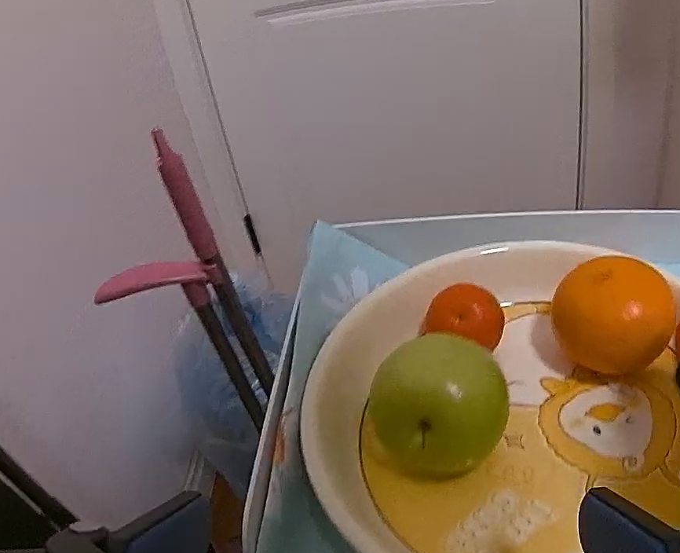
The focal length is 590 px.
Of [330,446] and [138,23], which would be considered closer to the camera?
[330,446]

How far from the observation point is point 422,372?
0.205 metres

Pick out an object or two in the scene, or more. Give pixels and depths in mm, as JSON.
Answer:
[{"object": "pink-handled broom", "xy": [193, 212], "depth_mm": 437}, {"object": "round green apple", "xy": [440, 406], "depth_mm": 200}, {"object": "small dark-orange mandarin", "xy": [463, 314], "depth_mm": 255}, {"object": "white panelled door", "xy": [400, 16], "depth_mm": 1037}]

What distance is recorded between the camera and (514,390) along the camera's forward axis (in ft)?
0.821

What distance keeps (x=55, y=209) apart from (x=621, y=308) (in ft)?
2.493

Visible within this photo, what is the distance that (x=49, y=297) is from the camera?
2.417ft

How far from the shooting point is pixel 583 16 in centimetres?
97.3

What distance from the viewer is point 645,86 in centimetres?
103.5

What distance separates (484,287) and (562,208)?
1053 mm

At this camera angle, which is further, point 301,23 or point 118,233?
point 301,23

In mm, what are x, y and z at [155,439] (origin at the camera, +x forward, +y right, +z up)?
(976, -333, -279)

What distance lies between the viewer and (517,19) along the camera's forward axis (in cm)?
100.2

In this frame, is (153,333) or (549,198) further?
(549,198)

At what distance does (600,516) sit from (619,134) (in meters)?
1.183

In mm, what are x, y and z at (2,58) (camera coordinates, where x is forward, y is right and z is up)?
(642, -445, 301)

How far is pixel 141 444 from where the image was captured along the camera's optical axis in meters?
0.928

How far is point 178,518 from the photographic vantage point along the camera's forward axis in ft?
0.393

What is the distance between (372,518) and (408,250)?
159 millimetres
